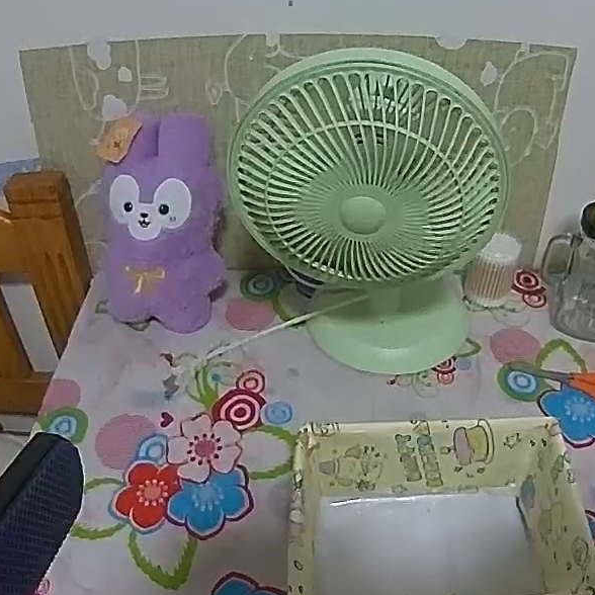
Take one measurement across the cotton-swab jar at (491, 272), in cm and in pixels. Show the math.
Real size: about 8.9 cm
Edge pixels: (480, 307), (504, 234)
Size in pixels = sqrt((504 - 480)^2 + (307 - 234)^2) = 77 px
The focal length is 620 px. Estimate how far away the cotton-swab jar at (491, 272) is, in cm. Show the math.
Depth = focal length * real size / size in pixels = 620 * 8.9 / 77 = 71.7 cm
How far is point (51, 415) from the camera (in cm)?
55.1
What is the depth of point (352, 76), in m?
0.411
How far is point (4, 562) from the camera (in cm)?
7.7
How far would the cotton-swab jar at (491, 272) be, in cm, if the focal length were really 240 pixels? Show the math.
Depth = focal length * real size / size in pixels = 240 * 8.9 / 77 = 27.7 cm
